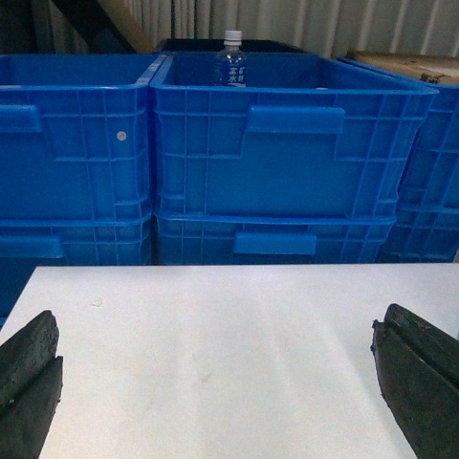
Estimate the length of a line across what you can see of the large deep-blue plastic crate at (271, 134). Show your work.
Physical size ~ 30.2 cm
Opposite edges: (156, 133), (413, 137)
Size in the image = sqrt((413 - 156)**2 + (137 - 133)**2) = 257 px
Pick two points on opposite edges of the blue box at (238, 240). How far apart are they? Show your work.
Physical size ~ 30.2 cm
Opposite edges: (157, 239), (381, 243)
Size in the image = sqrt((381 - 157)**2 + (243 - 239)**2) = 224 px
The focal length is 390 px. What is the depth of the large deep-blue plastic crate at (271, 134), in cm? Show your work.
Distance from the camera = focal length * physical size / size in the image = 390 * 30.2 / 257 = 45.8 cm
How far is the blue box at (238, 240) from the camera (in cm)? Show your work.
Distance from the camera = focal length * physical size / size in the image = 390 * 30.2 / 224 = 52.6 cm
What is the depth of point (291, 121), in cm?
42.2
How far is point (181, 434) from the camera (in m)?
0.298
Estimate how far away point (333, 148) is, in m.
0.452
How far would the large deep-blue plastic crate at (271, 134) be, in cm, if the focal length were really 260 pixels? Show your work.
Distance from the camera = focal length * physical size / size in the image = 260 * 30.2 / 257 = 30.6 cm
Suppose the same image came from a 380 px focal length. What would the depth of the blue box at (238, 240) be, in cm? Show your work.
Distance from the camera = focal length * physical size / size in the image = 380 * 30.2 / 224 = 51.2 cm
